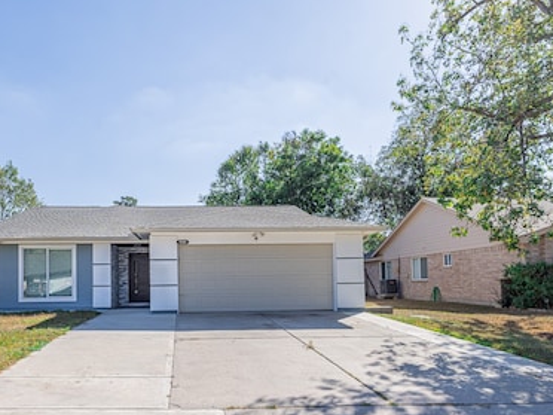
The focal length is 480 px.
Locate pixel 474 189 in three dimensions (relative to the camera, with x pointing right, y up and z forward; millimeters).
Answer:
(3733, 331, 9889)

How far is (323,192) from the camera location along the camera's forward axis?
30395mm

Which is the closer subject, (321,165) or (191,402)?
(191,402)

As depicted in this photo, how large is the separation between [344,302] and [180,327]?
5646 mm

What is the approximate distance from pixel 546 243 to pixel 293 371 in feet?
47.0

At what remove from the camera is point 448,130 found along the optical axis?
11111 millimetres

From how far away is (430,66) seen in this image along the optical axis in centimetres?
1124

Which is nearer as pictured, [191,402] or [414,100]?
[191,402]

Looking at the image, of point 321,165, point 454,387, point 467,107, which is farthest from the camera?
point 321,165

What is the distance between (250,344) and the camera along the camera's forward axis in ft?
26.3

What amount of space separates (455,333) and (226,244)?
20.2 feet

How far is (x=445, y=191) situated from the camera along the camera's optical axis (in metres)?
11.5

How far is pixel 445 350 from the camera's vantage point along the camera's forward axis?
8138mm

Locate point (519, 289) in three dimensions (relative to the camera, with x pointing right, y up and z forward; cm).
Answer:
(775, -268, 1687)

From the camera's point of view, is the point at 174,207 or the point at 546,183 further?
the point at 174,207

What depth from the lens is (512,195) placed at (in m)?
10.1

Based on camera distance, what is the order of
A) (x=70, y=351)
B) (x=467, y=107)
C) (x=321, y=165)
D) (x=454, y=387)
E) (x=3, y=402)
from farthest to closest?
(x=321, y=165) > (x=467, y=107) > (x=70, y=351) > (x=454, y=387) > (x=3, y=402)

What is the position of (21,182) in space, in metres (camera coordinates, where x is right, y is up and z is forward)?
(-19.21, 1.93, 33.54)

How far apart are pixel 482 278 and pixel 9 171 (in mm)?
31136

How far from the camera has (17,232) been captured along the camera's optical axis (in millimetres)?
13255

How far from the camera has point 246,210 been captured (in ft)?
55.7

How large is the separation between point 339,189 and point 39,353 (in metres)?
25.5

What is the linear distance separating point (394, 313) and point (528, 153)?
6039mm
